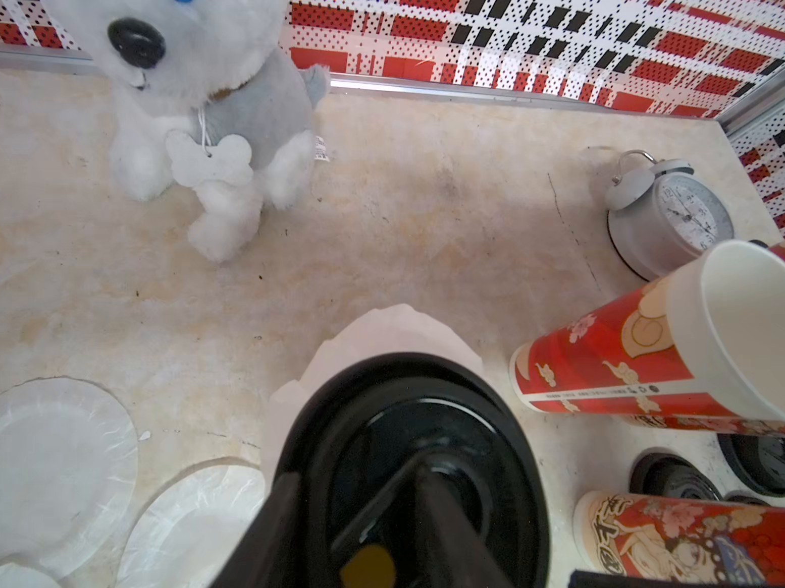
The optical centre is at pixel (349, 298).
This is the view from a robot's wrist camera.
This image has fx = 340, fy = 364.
Q1. Tell me the x, y, z offset in cm from the gripper's fingertips to the black lid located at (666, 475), along camera axes x right, y down, z forward.
A1. (27.6, 9.8, 20.8)

Q2. Give the coordinates of the white alarm clock relative to where the fingertips meet when the gripper is closed, in cm, camera axes x right, y down, z forward.
A2. (33.1, -12.9, 26.5)

Q3. What would the coordinates of the red cup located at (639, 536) be in the camera's reference frame (x right, y down, z forward), in cm?
A3. (19.2, 15.2, 23.1)

